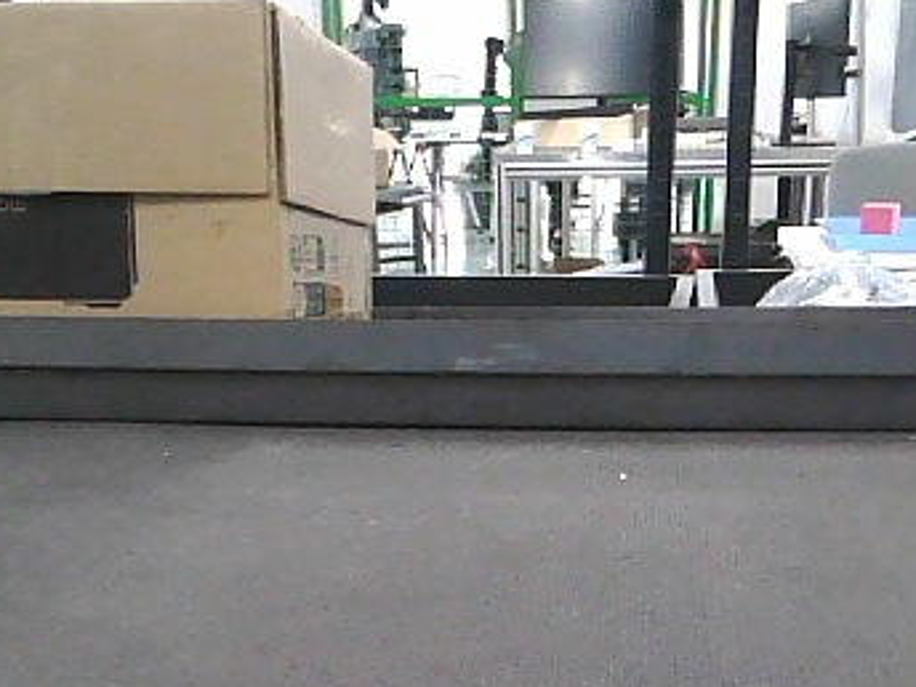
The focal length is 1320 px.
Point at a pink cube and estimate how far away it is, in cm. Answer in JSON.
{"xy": [882, 217], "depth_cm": 210.7}
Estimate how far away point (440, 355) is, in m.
0.906
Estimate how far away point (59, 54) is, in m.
0.911
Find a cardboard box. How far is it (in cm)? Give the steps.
Pixel: (137, 158)
Opposite edges: (21, 6), (21, 312)
Size in pixels = 312 - 6 = 306 px
True size ≈ 20.9 cm
Distance = focal length * true size / size in pixels = 1320 * 20.9 / 306 = 90.2 cm
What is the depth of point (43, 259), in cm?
94.9
